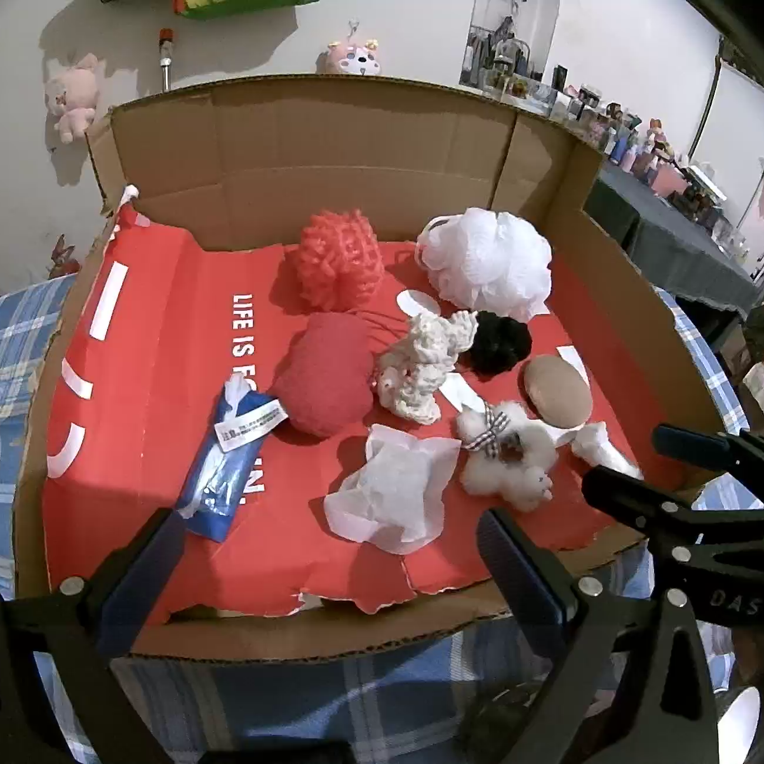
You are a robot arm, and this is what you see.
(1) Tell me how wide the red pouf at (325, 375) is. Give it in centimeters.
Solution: Best guess: 4.6 cm.
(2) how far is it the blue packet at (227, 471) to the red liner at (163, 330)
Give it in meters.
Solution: roughly 0.096 m
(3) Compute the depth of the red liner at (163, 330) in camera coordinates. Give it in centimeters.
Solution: It's 19.0 cm away.
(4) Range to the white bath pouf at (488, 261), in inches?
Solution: Roughly 7.7 in.
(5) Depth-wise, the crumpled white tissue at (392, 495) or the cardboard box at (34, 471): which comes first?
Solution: That's the cardboard box.
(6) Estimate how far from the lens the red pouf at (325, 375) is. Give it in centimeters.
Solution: It's roughly 16.6 cm from the lens.
